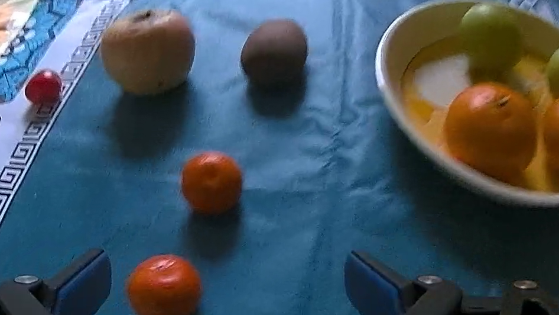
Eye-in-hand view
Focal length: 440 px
* **the brownish apple grip opening:** 7.0 cm
* **closer one (the blue cloth, the brownish apple):** the blue cloth
* **camera depth of the kiwi:** 30.5 cm
